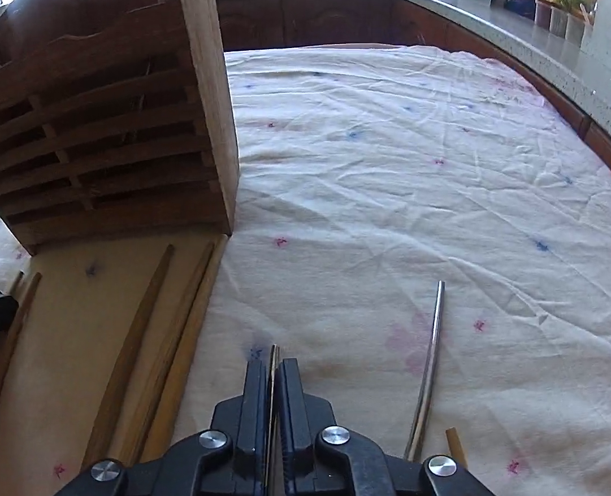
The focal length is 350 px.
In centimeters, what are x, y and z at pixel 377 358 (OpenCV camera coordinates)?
(2.8, 4.2, 12.8)

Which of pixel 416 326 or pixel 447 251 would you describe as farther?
pixel 447 251

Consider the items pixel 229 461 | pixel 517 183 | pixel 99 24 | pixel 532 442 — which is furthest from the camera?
pixel 517 183

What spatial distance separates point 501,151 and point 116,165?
0.257m

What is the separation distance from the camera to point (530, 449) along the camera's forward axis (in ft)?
0.317

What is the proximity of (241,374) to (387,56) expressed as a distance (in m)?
0.385

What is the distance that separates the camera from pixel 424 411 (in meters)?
0.112

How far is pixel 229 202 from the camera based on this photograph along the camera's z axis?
170 mm

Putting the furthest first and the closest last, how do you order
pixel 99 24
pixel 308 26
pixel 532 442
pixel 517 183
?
pixel 308 26 > pixel 517 183 > pixel 99 24 > pixel 532 442

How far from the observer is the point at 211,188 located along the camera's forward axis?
155 millimetres

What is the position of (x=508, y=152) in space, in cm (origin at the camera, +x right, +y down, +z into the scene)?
(15.9, -7.7, 23.2)

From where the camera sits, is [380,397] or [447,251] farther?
[447,251]

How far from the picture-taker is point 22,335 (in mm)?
131

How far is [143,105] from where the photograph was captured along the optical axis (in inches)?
4.72

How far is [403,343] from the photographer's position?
13.2cm

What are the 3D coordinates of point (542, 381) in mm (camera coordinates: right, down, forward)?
(103, 53, 115)

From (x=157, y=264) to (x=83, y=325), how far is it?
0.048 m

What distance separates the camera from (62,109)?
112 mm

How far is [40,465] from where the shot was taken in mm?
89

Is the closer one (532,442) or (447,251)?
(532,442)

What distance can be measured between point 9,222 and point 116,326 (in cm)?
10.7

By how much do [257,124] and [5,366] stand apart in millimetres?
234

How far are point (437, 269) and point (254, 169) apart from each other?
124 mm
